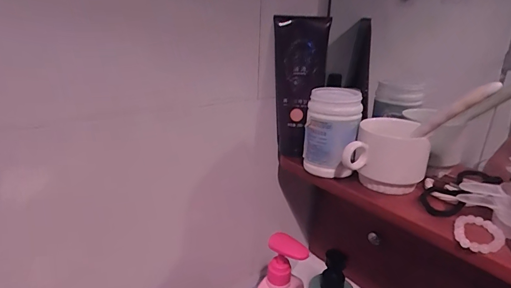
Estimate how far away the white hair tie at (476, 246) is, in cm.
33.8
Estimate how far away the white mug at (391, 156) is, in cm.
43.3
